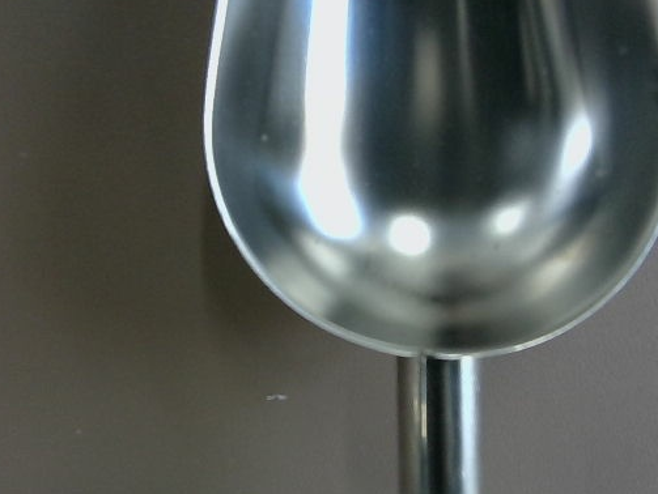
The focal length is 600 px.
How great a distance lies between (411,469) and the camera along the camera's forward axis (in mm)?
173

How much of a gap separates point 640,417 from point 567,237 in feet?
0.24

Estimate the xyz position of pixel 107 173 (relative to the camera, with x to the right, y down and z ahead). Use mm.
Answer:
(-61, -21, 168)

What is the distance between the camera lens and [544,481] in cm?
18.0

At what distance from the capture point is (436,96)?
14.1 centimetres

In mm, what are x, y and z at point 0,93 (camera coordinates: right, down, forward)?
(-90, -42, 165)

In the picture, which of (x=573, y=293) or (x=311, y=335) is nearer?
(x=573, y=293)

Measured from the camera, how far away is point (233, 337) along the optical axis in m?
0.17

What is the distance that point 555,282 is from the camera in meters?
0.14

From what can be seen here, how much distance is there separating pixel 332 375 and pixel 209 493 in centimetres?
5.3

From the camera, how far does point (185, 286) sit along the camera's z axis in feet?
0.57

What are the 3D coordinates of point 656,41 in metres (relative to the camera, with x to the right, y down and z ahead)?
(0.080, -0.051, 0.150)

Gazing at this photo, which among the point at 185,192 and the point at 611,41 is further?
the point at 185,192

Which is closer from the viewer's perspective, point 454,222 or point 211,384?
point 454,222

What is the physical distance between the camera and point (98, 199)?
16.9 cm

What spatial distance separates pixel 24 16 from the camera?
162mm

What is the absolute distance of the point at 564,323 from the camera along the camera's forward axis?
139 millimetres

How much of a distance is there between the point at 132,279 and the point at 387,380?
7.9 centimetres

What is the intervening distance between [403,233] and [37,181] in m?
0.10

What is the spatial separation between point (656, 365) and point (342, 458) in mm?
95

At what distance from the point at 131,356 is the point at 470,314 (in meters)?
0.10
